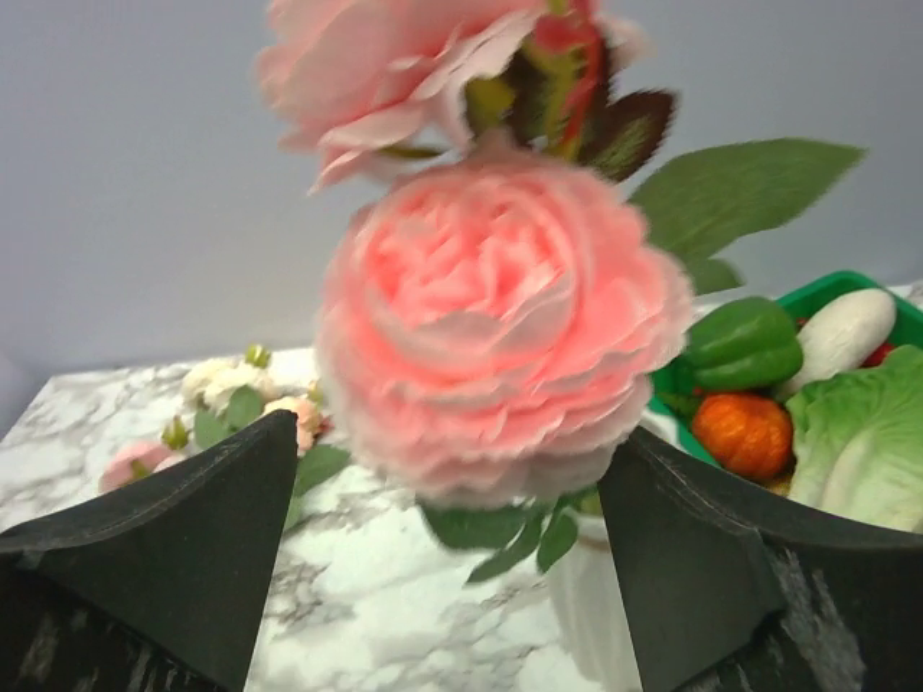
How far is the vase at (584, 590) beyond where the jaws currently end, along the gripper axis? I need it in mm. Number only.
=> 5
how far left-right is the vase at (584, 590) relative to the hand
I need it in mm. Number only. Count right as positive.
=> 64
